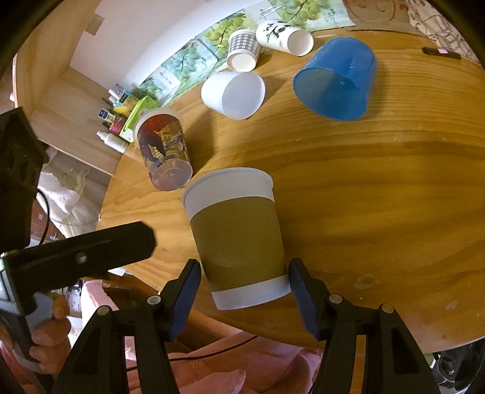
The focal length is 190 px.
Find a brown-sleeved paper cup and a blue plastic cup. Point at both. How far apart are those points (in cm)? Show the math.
Brown-sleeved paper cup: pixel (236, 239), depth ≈ 10.4 cm
Blue plastic cup: pixel (336, 81), depth ≈ 11.3 cm
Offset across the image ≈ 14.8 cm
Depth offset = 11.3 − 10.4 = 0.9 cm
Straight-line distance = √(offset across the image² + depth offset²) = √(14.8² + 0.9²) = 14.8 cm
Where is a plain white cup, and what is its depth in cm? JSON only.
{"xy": [233, 94], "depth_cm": 18.5}
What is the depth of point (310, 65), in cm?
11.2
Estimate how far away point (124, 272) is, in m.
0.661
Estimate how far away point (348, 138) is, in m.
0.141
